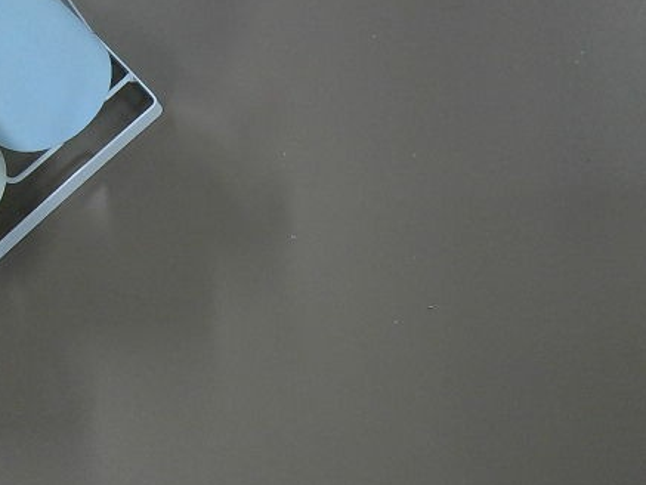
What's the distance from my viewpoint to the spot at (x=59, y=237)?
41.6 centimetres

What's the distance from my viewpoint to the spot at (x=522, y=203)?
41.2 centimetres

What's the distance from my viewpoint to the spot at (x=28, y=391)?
39.7 centimetres

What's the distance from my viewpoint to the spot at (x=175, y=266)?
41.0 centimetres

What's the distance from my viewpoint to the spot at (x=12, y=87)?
30.3 centimetres

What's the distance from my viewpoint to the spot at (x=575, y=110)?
42.4 centimetres

